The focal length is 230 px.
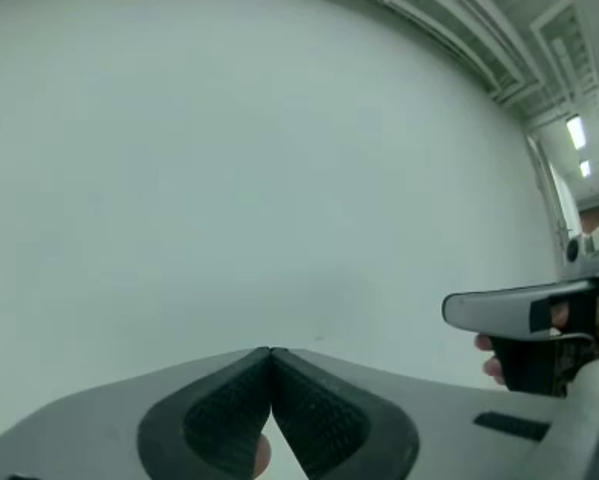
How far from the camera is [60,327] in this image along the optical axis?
26.4cm

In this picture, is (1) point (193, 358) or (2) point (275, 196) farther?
(2) point (275, 196)

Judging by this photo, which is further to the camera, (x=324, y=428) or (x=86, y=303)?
(x=86, y=303)

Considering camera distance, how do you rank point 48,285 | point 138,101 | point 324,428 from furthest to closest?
point 138,101 → point 48,285 → point 324,428

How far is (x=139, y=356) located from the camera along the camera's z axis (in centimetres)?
31.8

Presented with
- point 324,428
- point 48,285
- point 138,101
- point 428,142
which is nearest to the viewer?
point 324,428

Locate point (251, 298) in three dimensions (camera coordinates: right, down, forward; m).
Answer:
(-0.090, 0.113, 0.425)

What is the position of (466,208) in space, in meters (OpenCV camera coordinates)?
(0.659, -0.120, 0.828)

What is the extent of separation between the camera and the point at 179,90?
1.487ft

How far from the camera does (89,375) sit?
10.63 inches

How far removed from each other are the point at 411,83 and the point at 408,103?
187mm

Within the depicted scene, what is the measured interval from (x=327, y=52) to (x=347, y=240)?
27.86 inches

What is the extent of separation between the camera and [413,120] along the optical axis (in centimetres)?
81.6

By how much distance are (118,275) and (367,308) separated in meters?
0.527

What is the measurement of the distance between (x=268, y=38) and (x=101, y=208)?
0.730m

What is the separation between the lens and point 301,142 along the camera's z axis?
558 millimetres

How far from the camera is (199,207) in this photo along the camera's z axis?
42.0 centimetres

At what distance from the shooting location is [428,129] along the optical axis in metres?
0.849

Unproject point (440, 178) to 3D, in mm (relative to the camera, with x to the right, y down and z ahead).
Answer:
(521, -222, 789)

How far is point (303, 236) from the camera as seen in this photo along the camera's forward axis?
1.640 ft

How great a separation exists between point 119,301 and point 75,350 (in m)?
0.129

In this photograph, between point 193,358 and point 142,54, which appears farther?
point 142,54

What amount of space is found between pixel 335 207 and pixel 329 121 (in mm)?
264
